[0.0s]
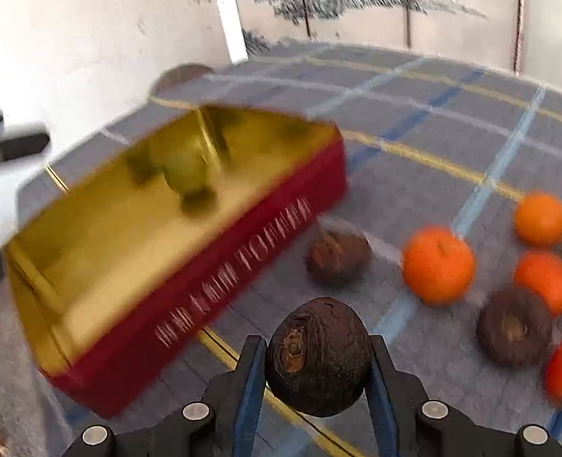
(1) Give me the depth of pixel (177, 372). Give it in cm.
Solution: ~16.7 cm.
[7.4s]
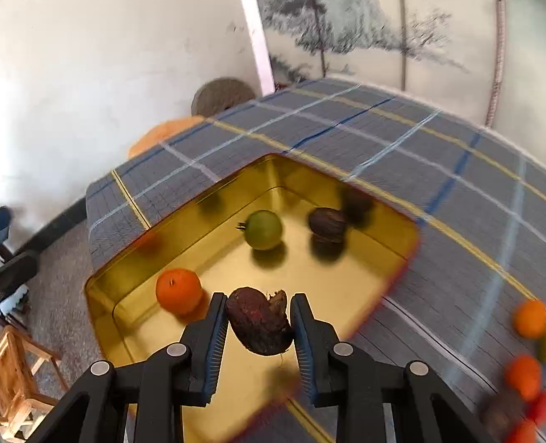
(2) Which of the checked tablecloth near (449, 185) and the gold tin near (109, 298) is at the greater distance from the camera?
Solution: The checked tablecloth.
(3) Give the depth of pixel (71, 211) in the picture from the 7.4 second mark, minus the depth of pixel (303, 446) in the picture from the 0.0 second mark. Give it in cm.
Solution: 119.1 cm.
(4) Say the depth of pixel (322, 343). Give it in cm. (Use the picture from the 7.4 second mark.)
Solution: ~7.7 cm.
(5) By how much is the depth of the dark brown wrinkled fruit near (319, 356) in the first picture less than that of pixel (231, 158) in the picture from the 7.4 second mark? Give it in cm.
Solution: 27.3 cm.
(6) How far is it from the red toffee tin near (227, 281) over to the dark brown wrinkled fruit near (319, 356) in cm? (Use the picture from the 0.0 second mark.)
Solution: ~10.3 cm.
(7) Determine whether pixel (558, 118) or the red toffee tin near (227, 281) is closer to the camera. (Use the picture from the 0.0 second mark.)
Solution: The red toffee tin near (227, 281).
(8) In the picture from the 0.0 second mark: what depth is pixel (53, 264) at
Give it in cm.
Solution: ~25.9 cm.
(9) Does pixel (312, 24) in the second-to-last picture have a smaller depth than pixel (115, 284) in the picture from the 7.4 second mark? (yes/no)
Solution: No.
